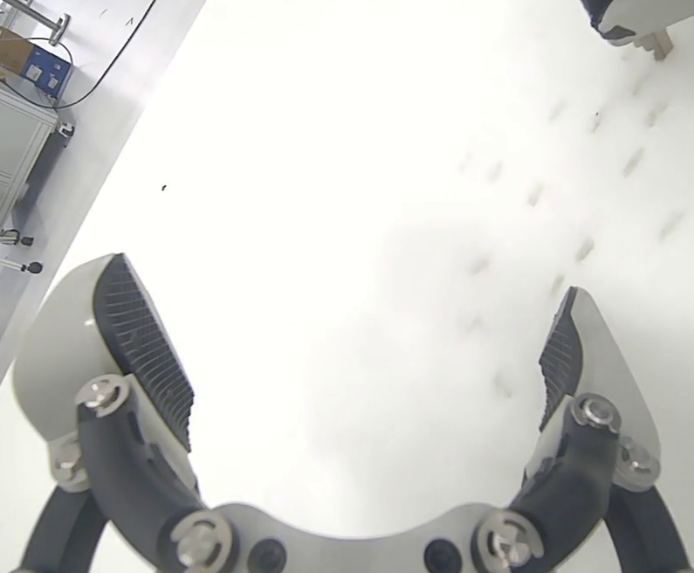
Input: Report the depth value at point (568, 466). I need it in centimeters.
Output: 7.2 cm.
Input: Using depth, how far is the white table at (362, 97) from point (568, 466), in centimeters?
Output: 18.0 cm.
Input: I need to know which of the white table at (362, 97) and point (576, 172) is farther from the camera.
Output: The white table at (362, 97).
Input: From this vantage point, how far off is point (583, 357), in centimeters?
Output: 9.2 cm.
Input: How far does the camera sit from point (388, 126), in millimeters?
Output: 185 mm.
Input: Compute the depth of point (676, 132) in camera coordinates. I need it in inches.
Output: 4.7 in.
